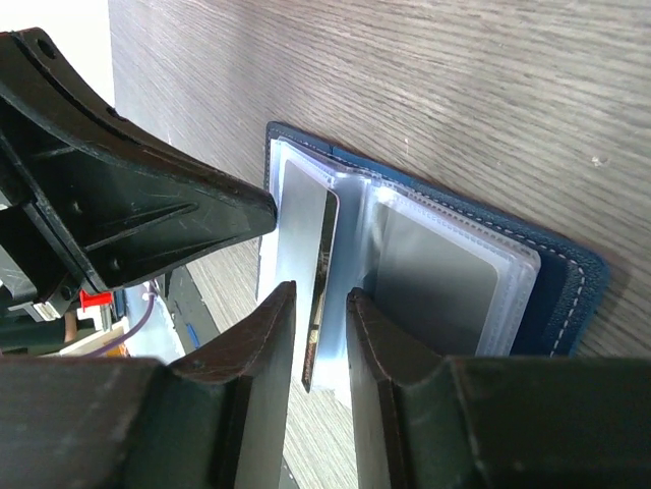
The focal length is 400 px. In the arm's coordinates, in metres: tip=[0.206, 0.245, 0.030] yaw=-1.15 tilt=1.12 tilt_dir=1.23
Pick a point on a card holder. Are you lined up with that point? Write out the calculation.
Card holder: pixel (502, 285)
Spot straight below the gripper: (321, 292)
Error right in the picture ~ 0.068 m
Error up in the picture ~ 0.020 m
Picture right, in the arm's axes = (cos(yaw), sin(yaw)) = (cos(-1.15), sin(-1.15)) = (0.408, -0.913)
Picture up, in the arm's axes = (-sin(yaw), cos(yaw)) = (0.913, 0.408)
Move = error right * picture right + error up * picture up = 0.068 * (0.408, -0.913) + 0.020 * (0.913, 0.408) = (0.046, -0.054) m
Target = tip + move = (0.206, 0.245) + (0.046, -0.054) = (0.252, 0.191) m
Distance to move = sqrt(0.046**2 + (-0.054)**2) = 0.071 m
Lined up (within 0.02 m)? 0.071 >= 0.02, so no
